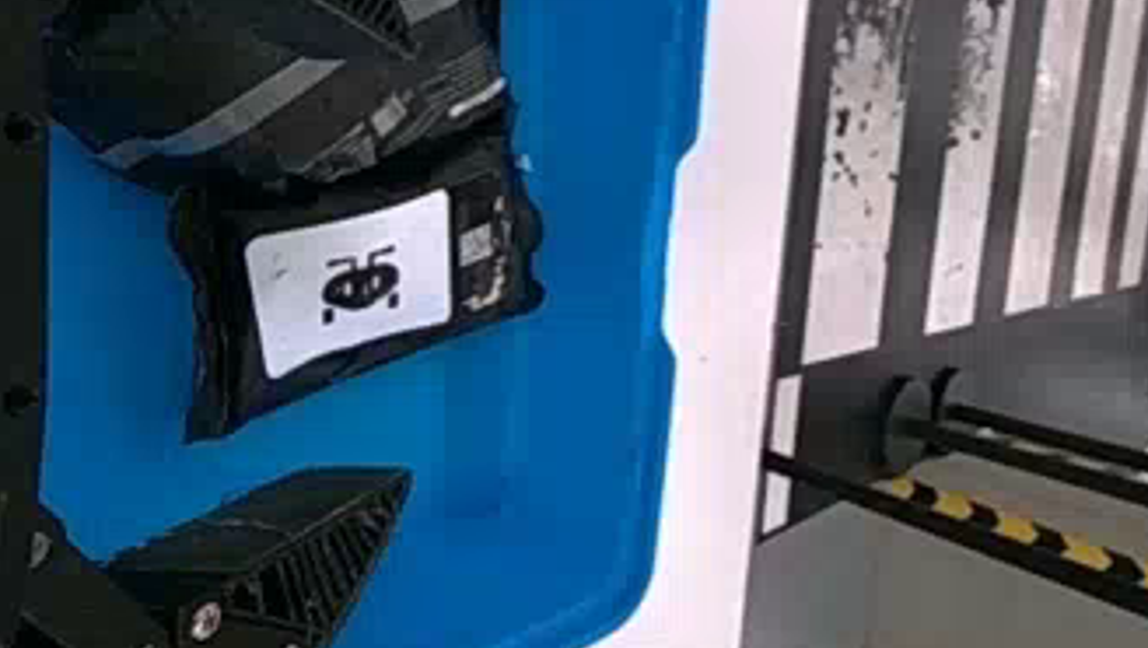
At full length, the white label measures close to 62 millimetres.
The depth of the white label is 231 millimetres.
